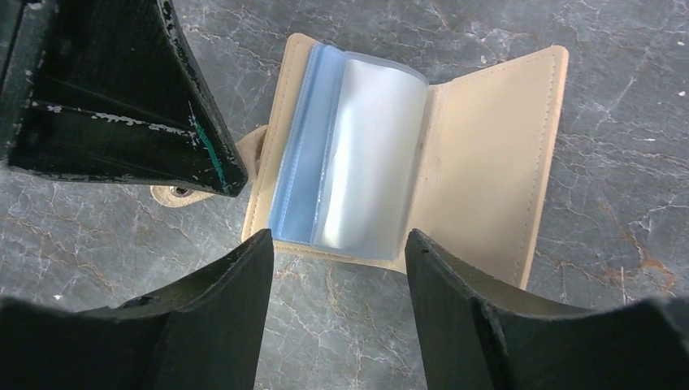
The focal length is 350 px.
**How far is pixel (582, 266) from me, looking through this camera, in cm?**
17.7 centimetres

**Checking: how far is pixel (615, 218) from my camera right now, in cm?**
17.6 centimetres

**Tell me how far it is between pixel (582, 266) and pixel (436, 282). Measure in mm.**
122 millimetres

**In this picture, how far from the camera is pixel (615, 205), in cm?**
17.6 centimetres

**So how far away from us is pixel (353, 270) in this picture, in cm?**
19.8 centimetres

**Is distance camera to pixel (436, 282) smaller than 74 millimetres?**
No

